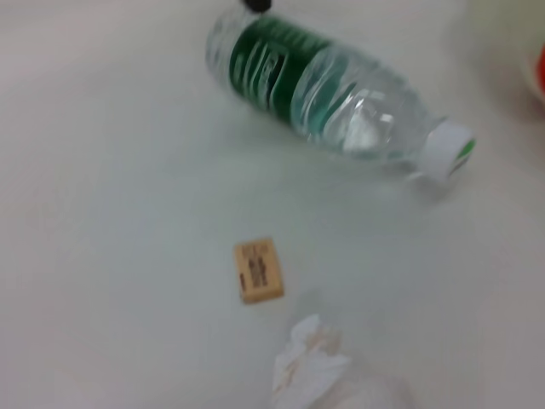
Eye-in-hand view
Give the 3D distance separating pixel (434,135) and pixel (77,62).
0.289 m.
how far apart pixel (387,392) and pixel (67,333)
0.165 m.
What's the distance to pixel (387,392) from the camera position?
0.239 m.
depth of pixel (434,135)
0.274 m.
What's the additional depth of pixel (203,184) compared with pixel (67,333)?
0.051 m.
How far away from the viewer does pixel (340,368) sit?
0.247 m.
How far from the camera would you say pixel (77,62) is?
0.413 m.
